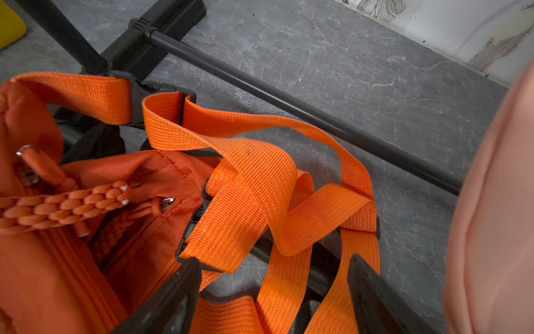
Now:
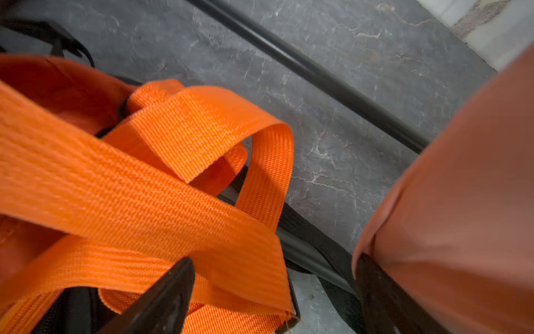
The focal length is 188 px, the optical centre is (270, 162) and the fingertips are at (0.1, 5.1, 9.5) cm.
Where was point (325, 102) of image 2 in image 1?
[348, 148]
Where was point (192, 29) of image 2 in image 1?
[235, 102]
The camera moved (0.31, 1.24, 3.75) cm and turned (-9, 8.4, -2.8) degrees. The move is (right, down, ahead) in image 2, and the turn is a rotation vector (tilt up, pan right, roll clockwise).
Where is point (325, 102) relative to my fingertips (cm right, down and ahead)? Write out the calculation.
Same point in image 1: (348, 148)
Lens distortion: small, but non-square pixels can throw off triangulation
Estimated depth ~ 23.1 cm
Right of the camera ~ 6.8 cm
Down from the camera ~ -6.8 cm
From the fingertips = (right, down, depth) - fingertips = (6.8, -6.8, 23.1) - (0.1, 5.1, 9.5) = (6.7, -11.9, 13.6) cm
Between the fingers? no
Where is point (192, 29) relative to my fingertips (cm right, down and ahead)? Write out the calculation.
Same point in image 1: (235, 102)
Lens distortion: small, but non-square pixels can throw off triangulation
Estimated depth ~ 21.2 cm
Right of the camera ~ -8.8 cm
Down from the camera ~ -13.9 cm
From the fingertips = (right, down, depth) - fingertips = (-8.8, -13.9, 21.2) - (0.1, 5.1, 9.5) = (-8.9, -19.0, 11.7) cm
Between the fingers? no
